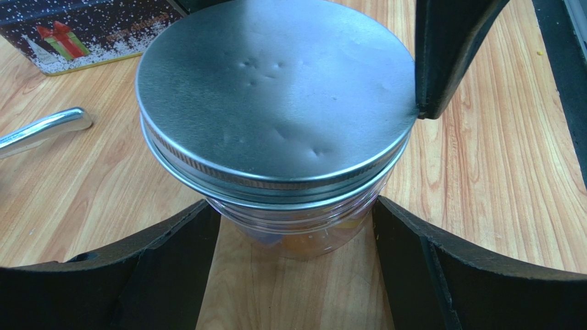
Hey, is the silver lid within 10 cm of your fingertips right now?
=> yep
